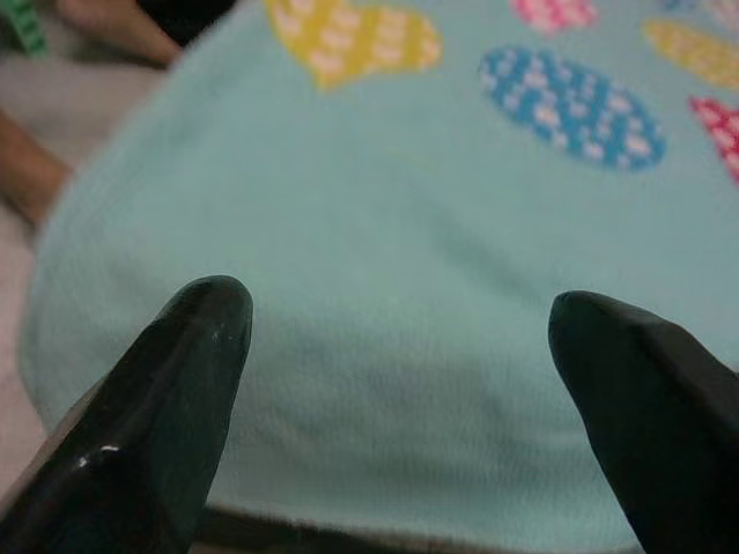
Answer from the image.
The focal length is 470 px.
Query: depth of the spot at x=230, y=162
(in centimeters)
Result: approx. 18.3 centimeters
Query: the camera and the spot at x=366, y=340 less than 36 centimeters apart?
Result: yes
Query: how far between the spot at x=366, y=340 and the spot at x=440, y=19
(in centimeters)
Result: approx. 27.2 centimeters
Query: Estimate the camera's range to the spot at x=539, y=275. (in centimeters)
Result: approx. 18.3 centimeters
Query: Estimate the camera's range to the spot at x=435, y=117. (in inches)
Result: approx. 9.7 inches
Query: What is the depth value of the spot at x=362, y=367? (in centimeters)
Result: approx. 14.8 centimeters
